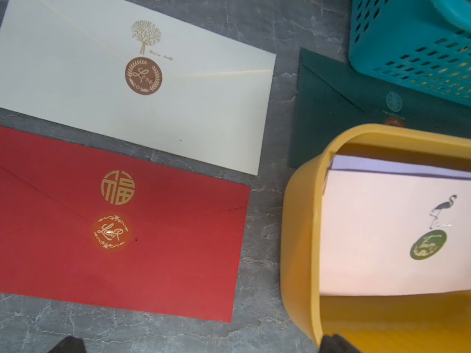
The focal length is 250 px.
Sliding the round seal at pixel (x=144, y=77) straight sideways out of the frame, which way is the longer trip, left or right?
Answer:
right
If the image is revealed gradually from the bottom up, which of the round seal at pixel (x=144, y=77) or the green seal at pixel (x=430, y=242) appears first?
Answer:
the green seal
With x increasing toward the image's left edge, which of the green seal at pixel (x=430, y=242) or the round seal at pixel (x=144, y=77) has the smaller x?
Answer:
the green seal
